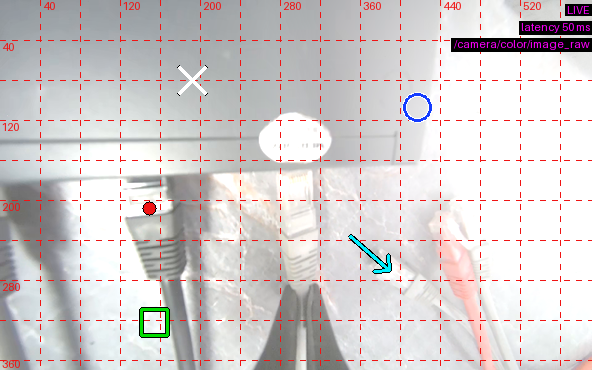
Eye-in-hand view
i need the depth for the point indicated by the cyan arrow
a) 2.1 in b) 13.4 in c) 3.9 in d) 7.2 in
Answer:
c) 3.9 in
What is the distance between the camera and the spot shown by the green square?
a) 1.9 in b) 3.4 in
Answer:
b) 3.4 in
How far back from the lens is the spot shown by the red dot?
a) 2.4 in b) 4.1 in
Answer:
a) 2.4 in
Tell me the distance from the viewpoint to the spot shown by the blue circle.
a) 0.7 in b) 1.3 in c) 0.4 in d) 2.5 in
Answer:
d) 2.5 in
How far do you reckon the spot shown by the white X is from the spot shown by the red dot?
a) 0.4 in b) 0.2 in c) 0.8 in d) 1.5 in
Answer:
d) 1.5 in
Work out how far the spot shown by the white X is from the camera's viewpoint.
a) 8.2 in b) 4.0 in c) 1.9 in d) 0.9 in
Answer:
c) 1.9 in
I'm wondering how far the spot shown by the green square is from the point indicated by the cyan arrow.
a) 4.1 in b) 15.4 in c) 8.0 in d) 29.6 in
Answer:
a) 4.1 in
